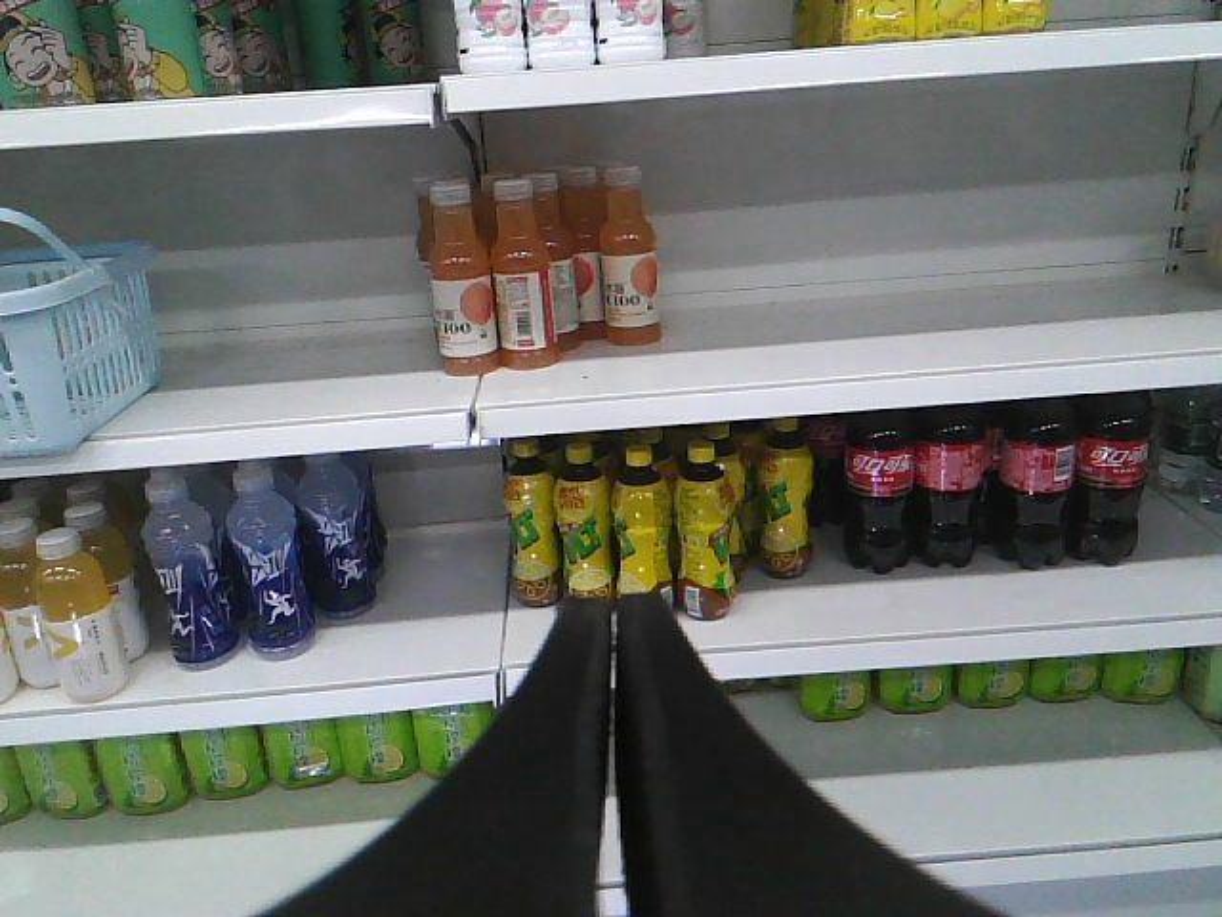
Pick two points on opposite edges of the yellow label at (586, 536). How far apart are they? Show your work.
True size ≈ 5.6 cm
Edges: (560, 538), (610, 535)
Size in the image = sqrt((610 - 560)^2 + (538 - 535)^2) = 50 px
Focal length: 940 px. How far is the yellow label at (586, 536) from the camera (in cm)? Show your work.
Distance = focal length * true size / size in the image = 940 * 5.6 / 50 = 105.3 cm
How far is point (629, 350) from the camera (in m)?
1.061
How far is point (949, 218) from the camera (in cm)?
120.6
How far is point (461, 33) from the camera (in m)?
0.880
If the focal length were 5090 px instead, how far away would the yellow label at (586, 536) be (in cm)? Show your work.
Distance = focal length * true size / size in the image = 5090 * 5.6 / 50 = 570.1 cm
